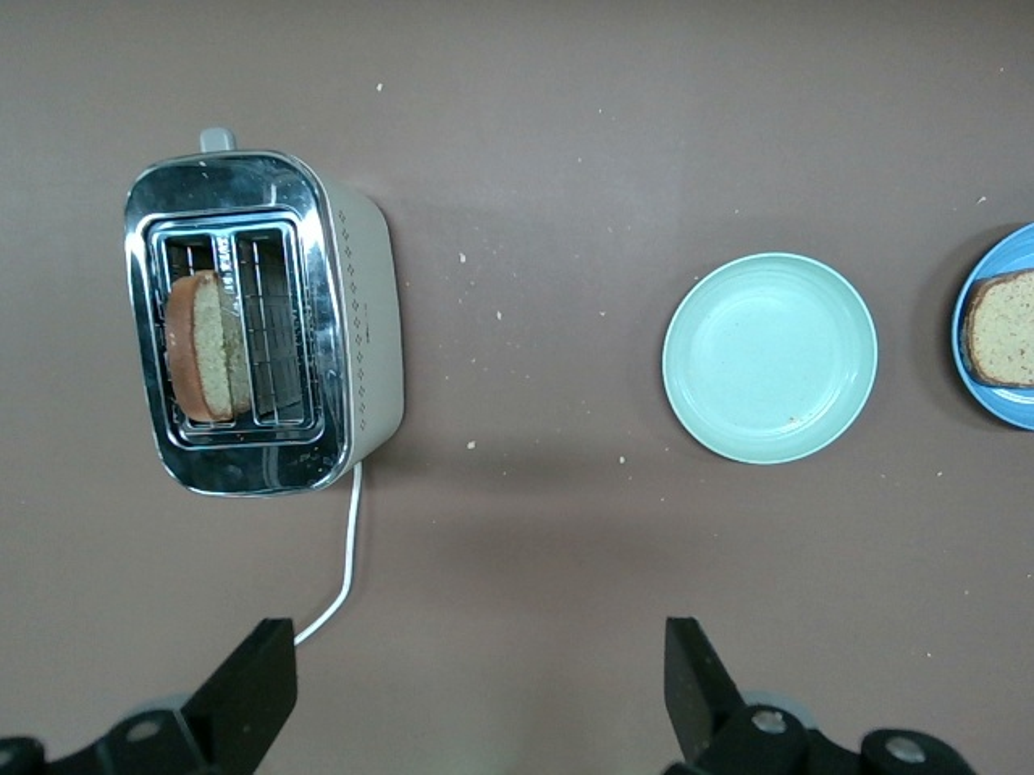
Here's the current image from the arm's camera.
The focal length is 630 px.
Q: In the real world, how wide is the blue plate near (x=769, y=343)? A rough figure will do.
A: 198 mm.
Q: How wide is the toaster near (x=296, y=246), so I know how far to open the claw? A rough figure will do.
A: 210 mm.
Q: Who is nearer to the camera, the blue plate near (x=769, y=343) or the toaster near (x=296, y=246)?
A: The toaster.
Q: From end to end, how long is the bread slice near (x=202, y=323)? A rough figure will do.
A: 100 mm.
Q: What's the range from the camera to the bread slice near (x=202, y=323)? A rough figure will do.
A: 416 mm.
